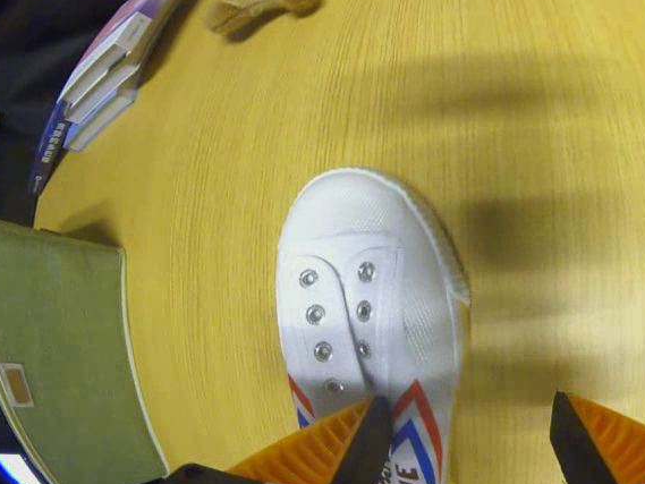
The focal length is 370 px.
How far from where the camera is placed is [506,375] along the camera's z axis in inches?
6.08

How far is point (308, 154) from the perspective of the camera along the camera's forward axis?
0.243 metres

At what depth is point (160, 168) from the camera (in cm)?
33.6

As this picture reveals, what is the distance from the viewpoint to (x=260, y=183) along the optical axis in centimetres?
26.1

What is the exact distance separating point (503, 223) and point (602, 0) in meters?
0.210

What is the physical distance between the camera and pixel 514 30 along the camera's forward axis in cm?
18.3

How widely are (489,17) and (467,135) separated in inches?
4.50

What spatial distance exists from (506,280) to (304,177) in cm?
14.6

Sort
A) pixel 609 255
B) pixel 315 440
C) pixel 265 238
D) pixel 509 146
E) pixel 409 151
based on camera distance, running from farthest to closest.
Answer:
pixel 265 238
pixel 409 151
pixel 509 146
pixel 609 255
pixel 315 440

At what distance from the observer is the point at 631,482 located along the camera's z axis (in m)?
0.051

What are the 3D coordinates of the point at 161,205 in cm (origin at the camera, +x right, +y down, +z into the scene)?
(-15.4, -3.8, 32.3)

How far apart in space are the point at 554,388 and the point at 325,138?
216mm

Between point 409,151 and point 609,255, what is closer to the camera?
point 609,255

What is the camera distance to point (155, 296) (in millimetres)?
311

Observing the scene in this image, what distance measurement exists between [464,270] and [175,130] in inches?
12.24

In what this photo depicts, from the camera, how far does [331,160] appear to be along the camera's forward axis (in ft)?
0.763

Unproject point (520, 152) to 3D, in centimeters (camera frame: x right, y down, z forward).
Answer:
(9.9, -5.6, 16.9)

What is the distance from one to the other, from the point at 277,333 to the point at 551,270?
17.0 centimetres

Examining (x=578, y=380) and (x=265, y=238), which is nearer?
(x=578, y=380)

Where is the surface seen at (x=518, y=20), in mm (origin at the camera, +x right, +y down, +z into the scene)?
(110, -175, 183)

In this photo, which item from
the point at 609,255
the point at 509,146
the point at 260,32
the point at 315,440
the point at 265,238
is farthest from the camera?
the point at 260,32

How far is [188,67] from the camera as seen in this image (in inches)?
14.22

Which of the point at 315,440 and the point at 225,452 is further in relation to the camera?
the point at 225,452
